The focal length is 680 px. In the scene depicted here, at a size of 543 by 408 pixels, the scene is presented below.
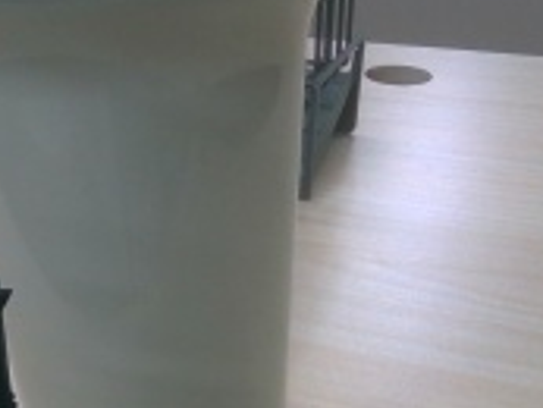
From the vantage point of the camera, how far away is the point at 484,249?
1.030 ft

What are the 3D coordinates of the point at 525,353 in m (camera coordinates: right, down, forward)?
(0.093, 0.055, 0.250)

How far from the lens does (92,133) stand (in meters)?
0.12

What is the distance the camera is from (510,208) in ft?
1.14

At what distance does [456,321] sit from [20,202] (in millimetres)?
187

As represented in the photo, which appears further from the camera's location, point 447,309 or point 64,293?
point 447,309

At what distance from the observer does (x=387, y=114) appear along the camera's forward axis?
0.46m

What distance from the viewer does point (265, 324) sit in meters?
0.16

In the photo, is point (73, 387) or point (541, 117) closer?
point (73, 387)

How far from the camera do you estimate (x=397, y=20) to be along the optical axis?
1.77 m

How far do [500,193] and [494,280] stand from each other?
0.08 meters

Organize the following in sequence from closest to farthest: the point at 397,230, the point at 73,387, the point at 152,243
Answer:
the point at 152,243
the point at 73,387
the point at 397,230

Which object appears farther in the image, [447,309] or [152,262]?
[447,309]

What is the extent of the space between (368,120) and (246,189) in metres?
0.32

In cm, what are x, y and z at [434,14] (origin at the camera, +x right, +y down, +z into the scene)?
(39.8, -46.4, 173.7)

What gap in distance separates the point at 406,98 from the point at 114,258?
385 millimetres

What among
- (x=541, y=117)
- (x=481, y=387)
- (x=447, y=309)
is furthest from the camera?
(x=541, y=117)

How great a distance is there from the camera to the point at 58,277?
0.14 meters

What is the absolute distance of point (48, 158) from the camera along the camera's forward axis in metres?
0.12

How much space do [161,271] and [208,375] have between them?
0.109 ft

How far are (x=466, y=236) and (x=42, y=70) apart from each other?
248mm

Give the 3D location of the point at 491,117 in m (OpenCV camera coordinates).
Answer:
(0.142, -0.055, 0.457)

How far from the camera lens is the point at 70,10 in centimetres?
10.6
